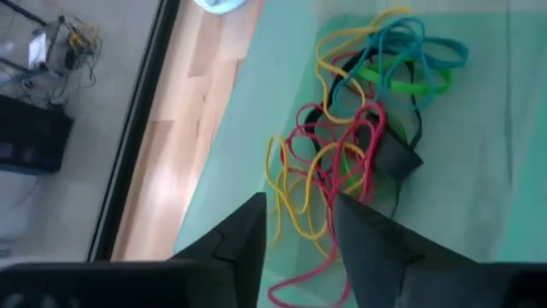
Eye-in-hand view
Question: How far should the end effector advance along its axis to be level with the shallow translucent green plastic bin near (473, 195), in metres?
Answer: 0.057 m forward.

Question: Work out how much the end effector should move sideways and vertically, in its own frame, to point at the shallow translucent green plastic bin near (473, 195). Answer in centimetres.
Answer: The gripper should go 11.3 cm right and 2.6 cm down.

